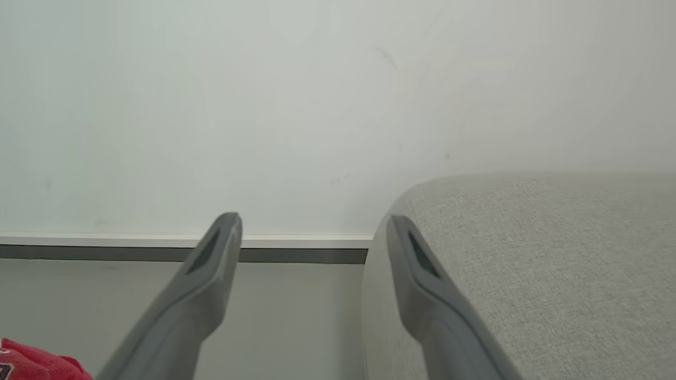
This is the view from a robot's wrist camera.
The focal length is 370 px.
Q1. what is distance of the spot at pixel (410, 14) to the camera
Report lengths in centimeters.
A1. 56.7 centimeters

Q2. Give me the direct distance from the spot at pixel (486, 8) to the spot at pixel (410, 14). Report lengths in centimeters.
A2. 11.3 centimeters

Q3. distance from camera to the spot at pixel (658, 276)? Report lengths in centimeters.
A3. 26.7 centimeters

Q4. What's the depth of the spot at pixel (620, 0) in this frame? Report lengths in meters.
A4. 0.563 meters

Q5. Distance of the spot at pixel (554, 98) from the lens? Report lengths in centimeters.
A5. 64.0 centimeters

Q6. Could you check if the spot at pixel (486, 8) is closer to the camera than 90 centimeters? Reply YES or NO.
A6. YES

